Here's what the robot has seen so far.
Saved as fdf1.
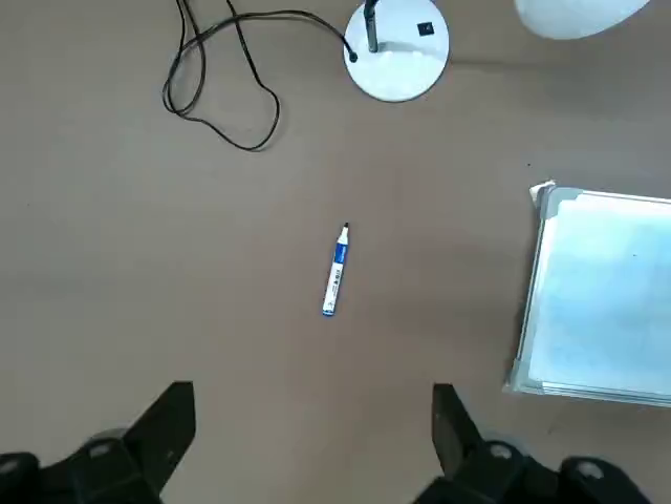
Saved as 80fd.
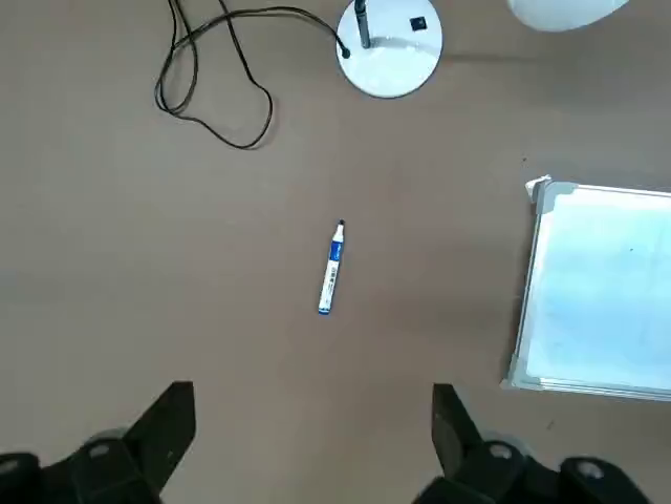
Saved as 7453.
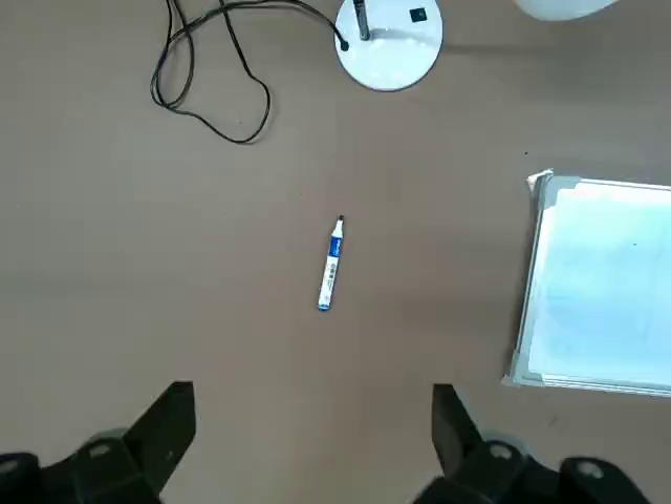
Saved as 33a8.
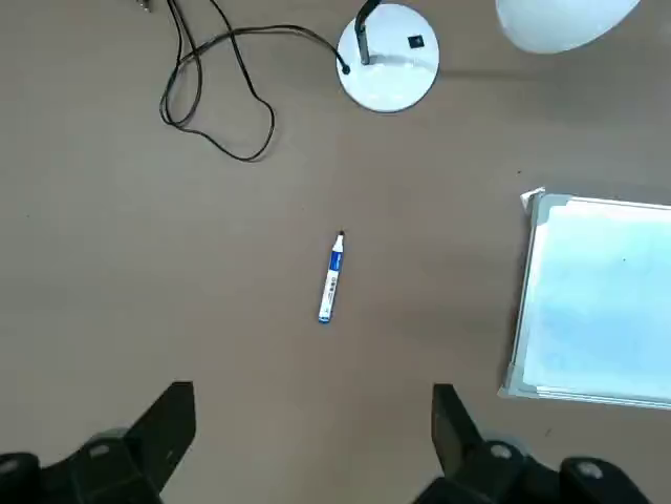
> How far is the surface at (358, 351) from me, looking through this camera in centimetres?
60.7 cm
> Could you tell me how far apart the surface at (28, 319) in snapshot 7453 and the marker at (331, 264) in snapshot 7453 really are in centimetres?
46.8 cm
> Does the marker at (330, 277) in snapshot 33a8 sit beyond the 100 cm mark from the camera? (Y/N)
N
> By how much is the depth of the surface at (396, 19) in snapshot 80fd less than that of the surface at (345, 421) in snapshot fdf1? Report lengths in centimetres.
8.9 cm
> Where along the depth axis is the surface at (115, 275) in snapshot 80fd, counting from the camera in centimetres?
59.8 cm
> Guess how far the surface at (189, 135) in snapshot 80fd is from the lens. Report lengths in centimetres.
56.9 cm
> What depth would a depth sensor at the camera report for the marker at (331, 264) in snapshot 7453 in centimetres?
56.8 cm
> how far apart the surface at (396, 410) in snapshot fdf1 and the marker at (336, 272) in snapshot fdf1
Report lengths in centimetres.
22.9 cm
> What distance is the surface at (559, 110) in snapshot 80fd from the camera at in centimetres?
54.6 cm
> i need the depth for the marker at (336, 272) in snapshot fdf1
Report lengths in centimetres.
57.7 cm
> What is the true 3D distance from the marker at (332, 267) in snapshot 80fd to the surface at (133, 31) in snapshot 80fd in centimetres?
42.4 cm
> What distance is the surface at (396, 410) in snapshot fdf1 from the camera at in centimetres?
60.9 cm
